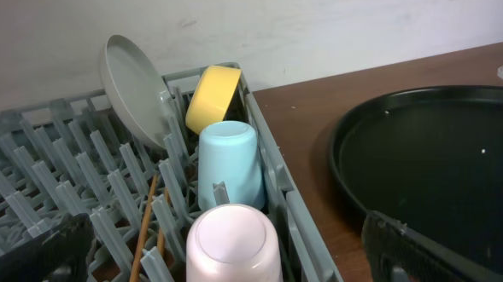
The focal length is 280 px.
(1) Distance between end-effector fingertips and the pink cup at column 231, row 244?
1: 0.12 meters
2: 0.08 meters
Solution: 2
